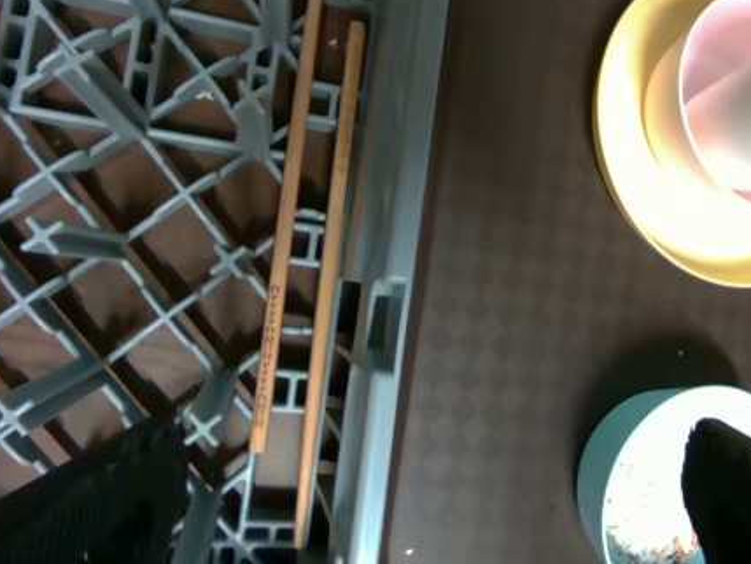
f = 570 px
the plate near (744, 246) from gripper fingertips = 30.1 centimetres
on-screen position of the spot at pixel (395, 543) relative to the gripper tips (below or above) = below
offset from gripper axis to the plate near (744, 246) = right by 18.5 centimetres, then down by 7.1 centimetres
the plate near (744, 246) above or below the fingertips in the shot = above
